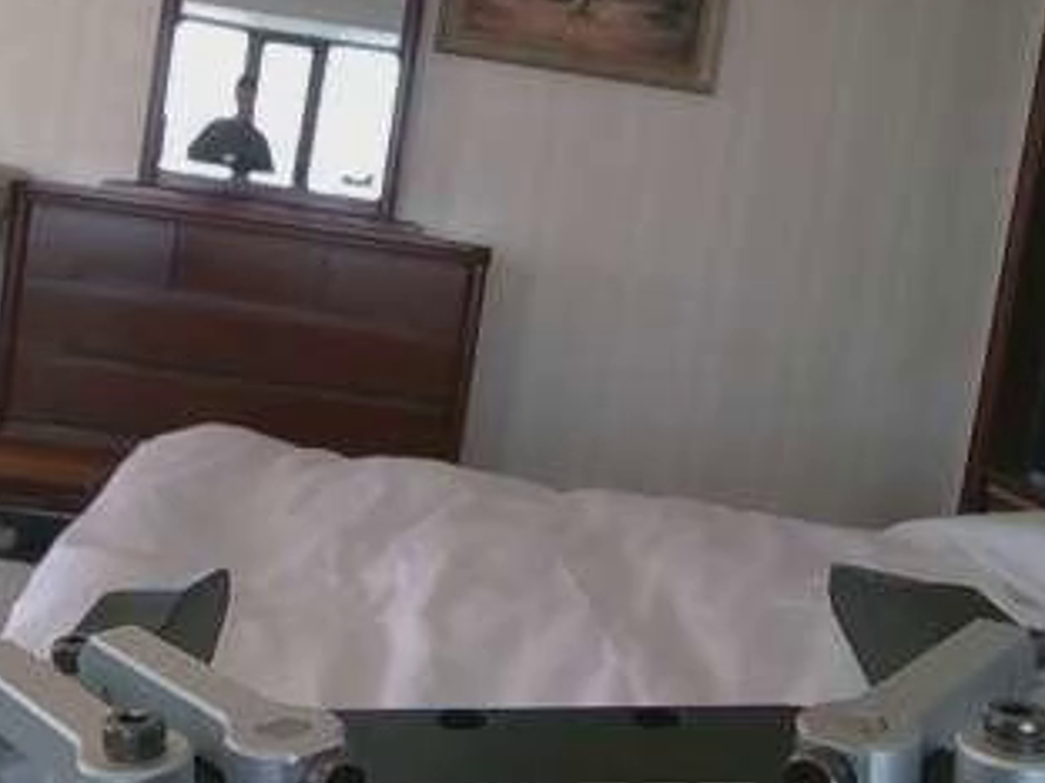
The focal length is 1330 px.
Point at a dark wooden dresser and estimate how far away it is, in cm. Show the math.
Position in the image: (162, 309)
Endpoints: (4, 302), (470, 358)
Size in the image = √((470 − 4)² + (358 − 302)²) = 469 px
Physical size ≈ 113.0 cm
Distance = focal length × physical size ÷ size in the image = 1330 × 113.0 ÷ 469 = 320.4 cm
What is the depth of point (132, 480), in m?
1.40
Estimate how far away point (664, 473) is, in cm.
386.3
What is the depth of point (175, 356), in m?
3.21
